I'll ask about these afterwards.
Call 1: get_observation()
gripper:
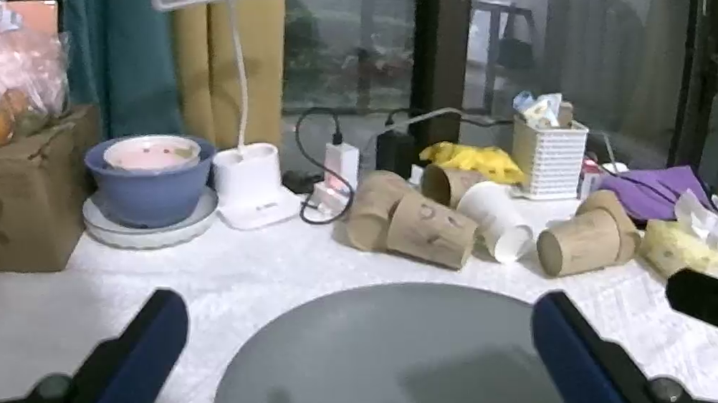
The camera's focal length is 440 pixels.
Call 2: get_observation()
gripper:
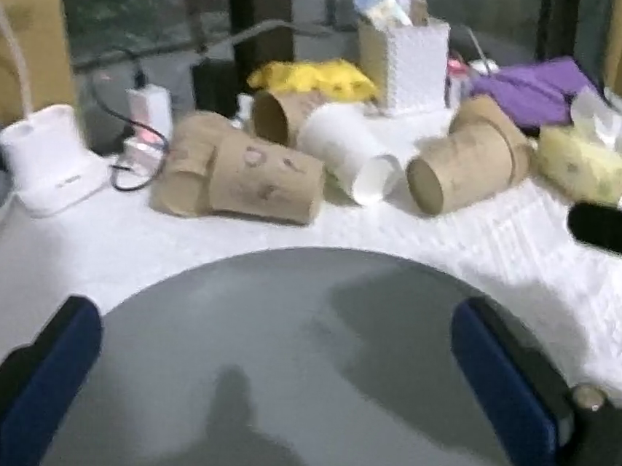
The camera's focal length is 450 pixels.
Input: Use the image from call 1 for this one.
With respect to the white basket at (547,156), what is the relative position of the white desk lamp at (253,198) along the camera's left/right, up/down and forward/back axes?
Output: 16.8 in left / 2.3 in down / 2.4 in back
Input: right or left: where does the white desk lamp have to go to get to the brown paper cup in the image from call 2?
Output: right
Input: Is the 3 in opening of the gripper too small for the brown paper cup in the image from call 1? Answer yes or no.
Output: no
